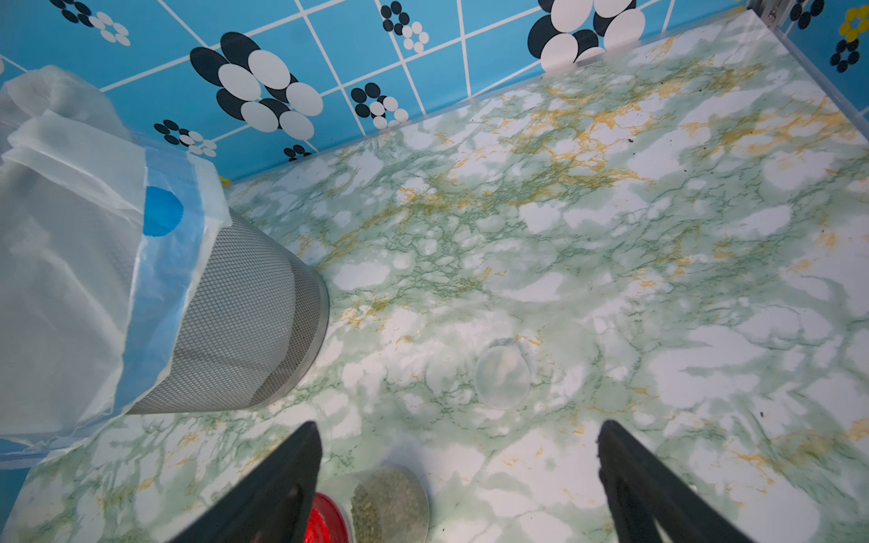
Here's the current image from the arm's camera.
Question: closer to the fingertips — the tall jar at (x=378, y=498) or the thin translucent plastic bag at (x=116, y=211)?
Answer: tall jar

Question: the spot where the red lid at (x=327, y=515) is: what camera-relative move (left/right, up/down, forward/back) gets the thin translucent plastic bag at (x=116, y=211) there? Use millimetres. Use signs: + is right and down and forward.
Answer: (+115, +164, +7)

